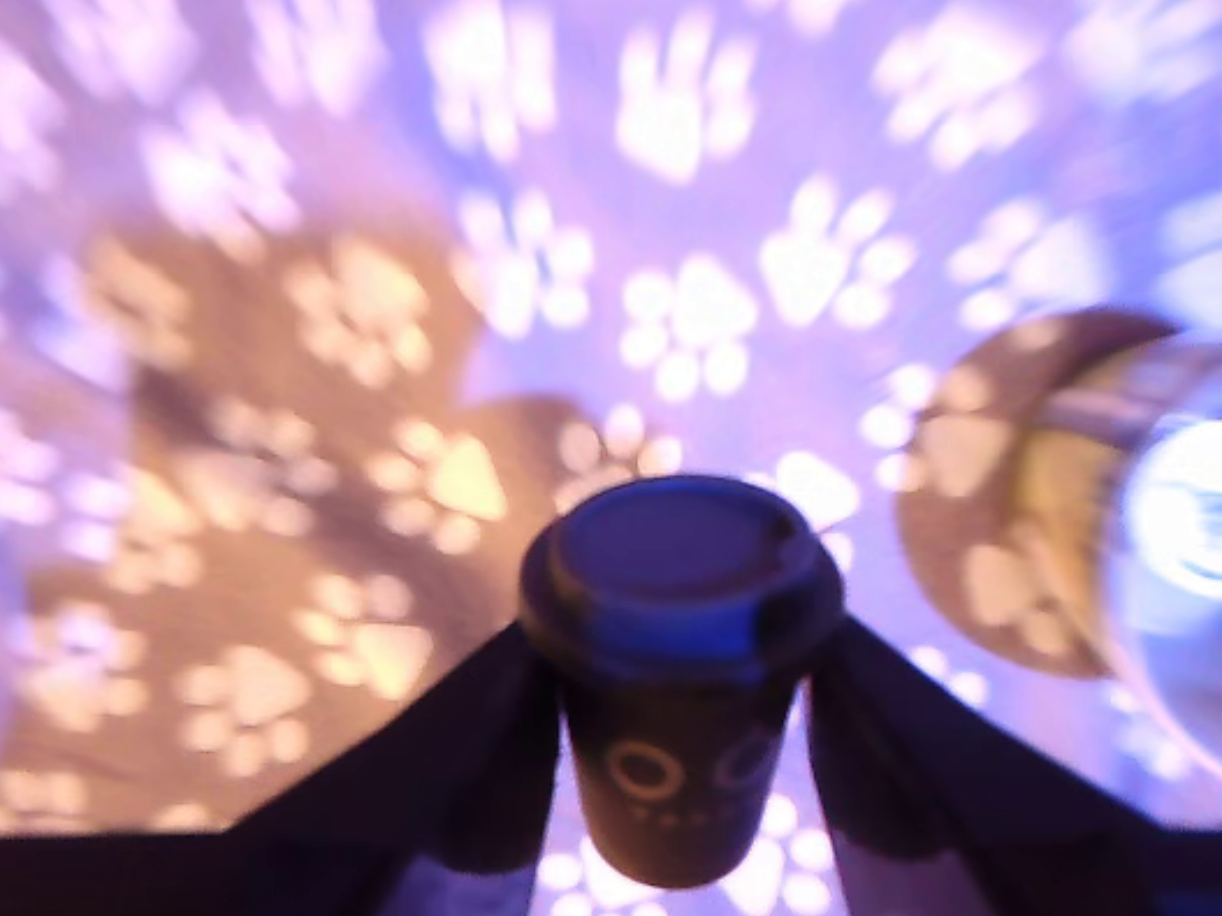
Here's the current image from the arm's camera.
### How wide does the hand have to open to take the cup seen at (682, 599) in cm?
2.9 cm

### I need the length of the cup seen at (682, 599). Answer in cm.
4.2 cm

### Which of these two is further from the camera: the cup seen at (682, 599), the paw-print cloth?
the paw-print cloth

